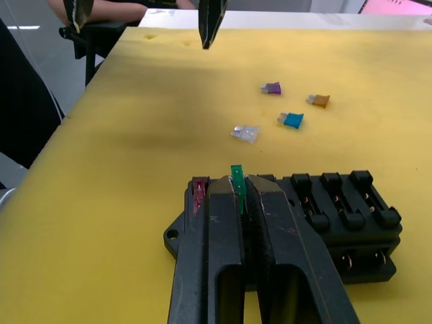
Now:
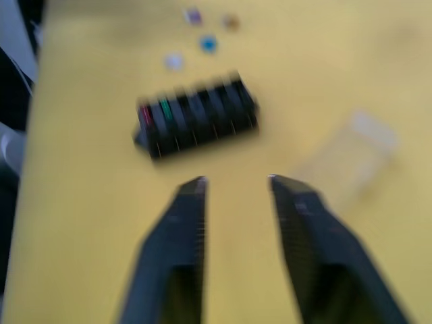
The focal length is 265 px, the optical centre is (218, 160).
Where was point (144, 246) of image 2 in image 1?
on the gripper
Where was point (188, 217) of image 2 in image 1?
on the gripper
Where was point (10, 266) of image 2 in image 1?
out of view
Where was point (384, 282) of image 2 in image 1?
on the gripper
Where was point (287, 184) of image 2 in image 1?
on the gripper
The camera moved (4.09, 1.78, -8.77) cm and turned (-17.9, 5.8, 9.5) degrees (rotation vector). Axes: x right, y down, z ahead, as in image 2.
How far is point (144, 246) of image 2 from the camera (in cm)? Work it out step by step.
In image 1: it moves with the camera, so can't triangulate
Depth ≈ 6.2 cm
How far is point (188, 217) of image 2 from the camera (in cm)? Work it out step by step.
In image 1: it moves with the camera, so can't triangulate
Depth ≈ 6.9 cm
